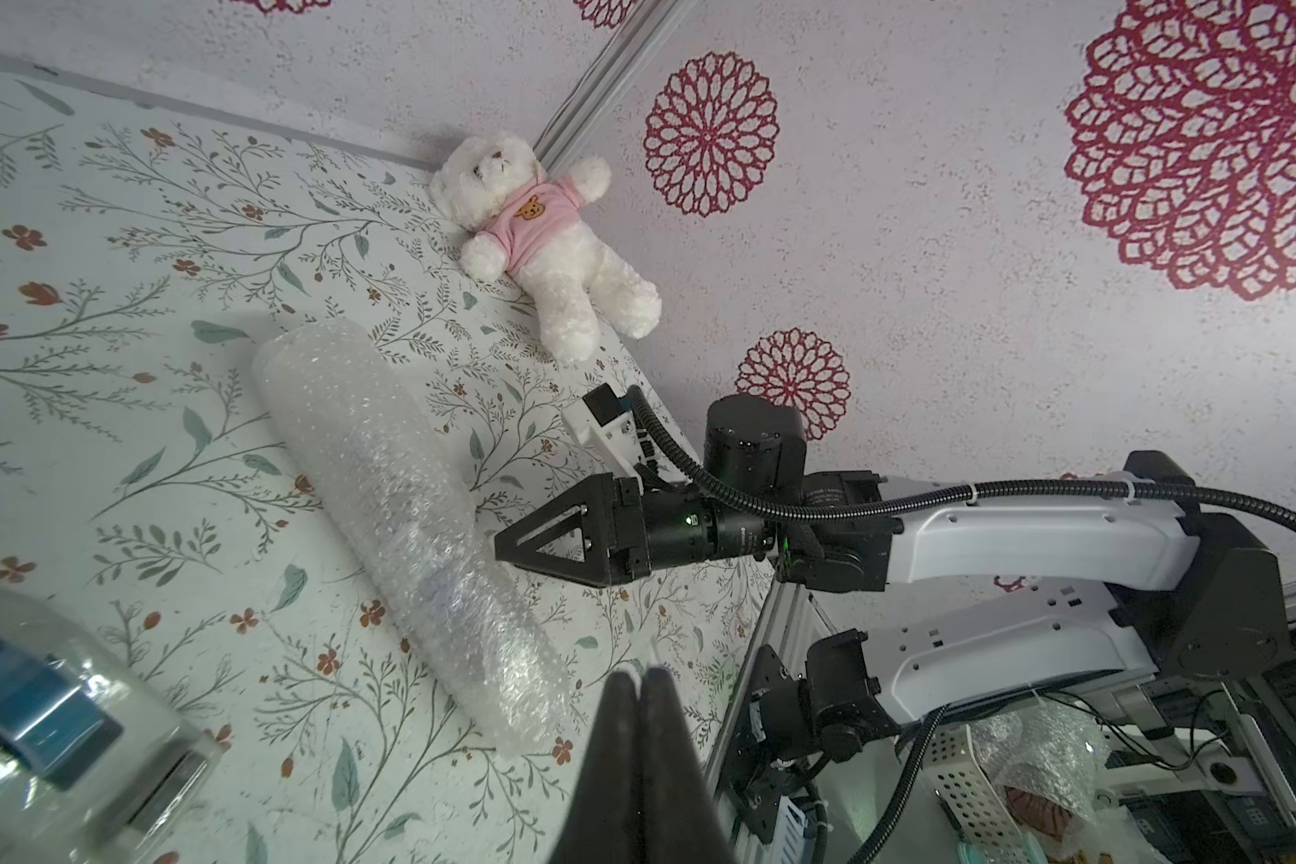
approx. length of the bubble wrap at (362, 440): 296 mm
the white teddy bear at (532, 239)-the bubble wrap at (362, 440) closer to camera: The bubble wrap
